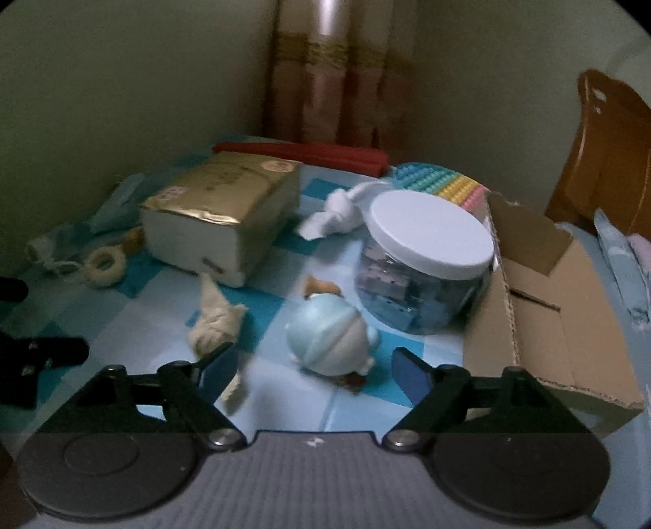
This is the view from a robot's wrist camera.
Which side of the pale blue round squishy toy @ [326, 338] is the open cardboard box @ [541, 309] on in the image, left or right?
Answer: right
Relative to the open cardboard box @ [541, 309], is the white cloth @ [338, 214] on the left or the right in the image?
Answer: left
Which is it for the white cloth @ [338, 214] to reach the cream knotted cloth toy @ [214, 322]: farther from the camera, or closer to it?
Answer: closer
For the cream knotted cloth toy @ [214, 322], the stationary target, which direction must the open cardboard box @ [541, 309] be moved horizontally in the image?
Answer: left
